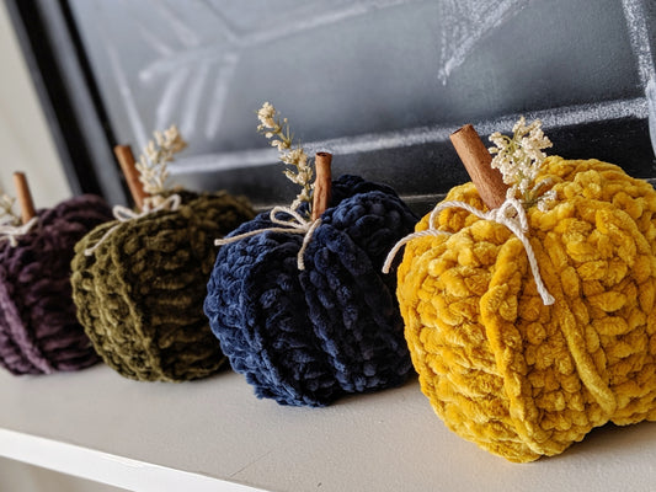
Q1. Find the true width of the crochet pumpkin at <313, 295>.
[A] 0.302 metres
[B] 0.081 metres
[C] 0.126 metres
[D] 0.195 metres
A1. C

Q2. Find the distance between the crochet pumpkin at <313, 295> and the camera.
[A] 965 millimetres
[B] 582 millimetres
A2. B

